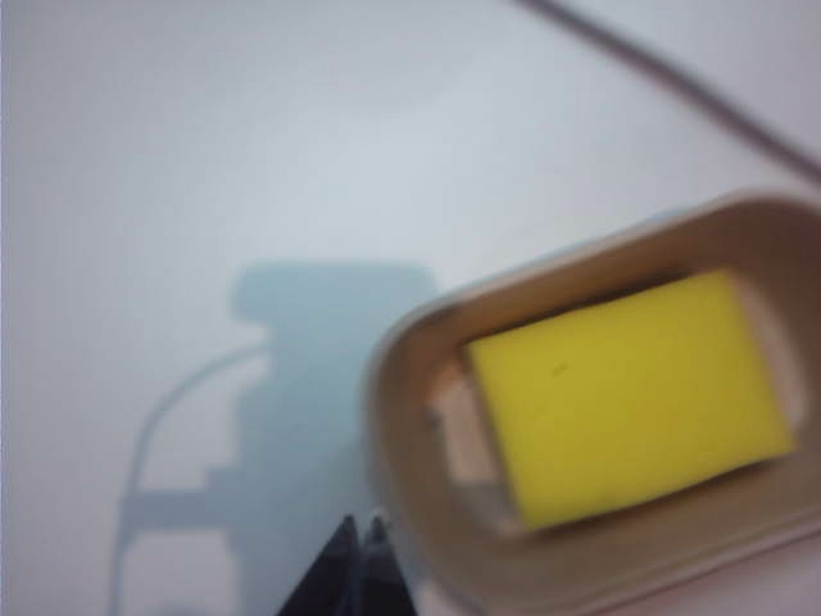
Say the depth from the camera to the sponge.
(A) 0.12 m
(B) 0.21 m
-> B
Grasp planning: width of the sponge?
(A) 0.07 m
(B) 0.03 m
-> A
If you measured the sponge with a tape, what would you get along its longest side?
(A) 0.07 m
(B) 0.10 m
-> B
